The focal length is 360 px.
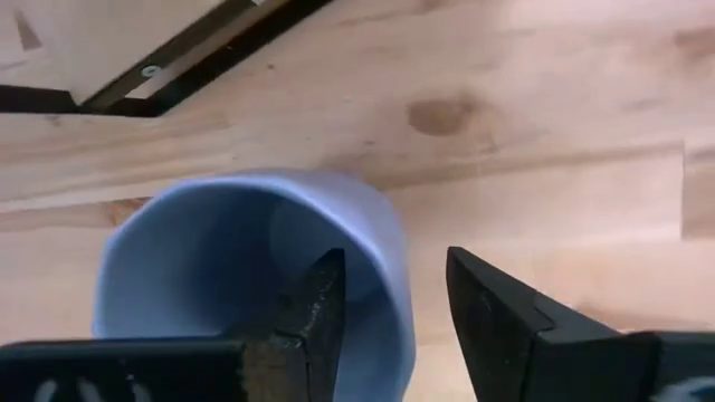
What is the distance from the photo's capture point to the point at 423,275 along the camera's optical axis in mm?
185

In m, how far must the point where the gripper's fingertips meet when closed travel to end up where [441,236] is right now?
0.076

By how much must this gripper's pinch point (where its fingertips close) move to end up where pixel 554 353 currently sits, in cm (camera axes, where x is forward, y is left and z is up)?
(-5.4, -1.9, -0.5)

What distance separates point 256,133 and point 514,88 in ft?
0.413

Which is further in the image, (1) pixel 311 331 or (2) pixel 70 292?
(2) pixel 70 292

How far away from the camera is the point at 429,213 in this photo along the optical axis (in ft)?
0.586

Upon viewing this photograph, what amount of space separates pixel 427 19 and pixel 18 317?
31.2 cm

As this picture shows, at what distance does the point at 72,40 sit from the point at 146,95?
0.142 feet

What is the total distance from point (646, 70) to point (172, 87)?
0.219 m

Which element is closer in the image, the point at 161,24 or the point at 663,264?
the point at 161,24

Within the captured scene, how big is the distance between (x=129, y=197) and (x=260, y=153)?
8.7 centimetres

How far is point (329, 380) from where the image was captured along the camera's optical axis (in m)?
0.078

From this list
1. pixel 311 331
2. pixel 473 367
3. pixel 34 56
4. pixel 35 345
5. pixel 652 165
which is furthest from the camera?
pixel 34 56

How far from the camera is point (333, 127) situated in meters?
0.179

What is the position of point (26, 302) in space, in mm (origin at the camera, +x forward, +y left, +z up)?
(235, 220, -65)

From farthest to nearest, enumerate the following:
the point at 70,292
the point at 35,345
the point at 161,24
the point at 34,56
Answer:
the point at 70,292 → the point at 34,56 → the point at 161,24 → the point at 35,345

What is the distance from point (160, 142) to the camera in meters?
0.196

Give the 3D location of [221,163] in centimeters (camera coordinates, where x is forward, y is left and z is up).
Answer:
(19.2, 7.5, 2.1)

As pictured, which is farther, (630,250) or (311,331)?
(630,250)

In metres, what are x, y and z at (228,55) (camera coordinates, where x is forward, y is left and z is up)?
(0.176, 0.066, 0.072)

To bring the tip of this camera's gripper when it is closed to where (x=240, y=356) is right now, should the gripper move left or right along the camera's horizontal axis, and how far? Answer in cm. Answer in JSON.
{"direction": "left", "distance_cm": 2.2}

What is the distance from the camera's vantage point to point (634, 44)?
0.150m

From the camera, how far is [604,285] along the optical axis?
170mm

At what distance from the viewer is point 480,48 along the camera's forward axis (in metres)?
0.161

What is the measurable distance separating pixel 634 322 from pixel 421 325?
0.330 ft

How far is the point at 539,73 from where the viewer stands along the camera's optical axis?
0.520 ft

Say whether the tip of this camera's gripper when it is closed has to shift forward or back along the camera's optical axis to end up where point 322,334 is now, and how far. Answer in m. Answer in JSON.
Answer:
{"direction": "back", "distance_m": 0.040}
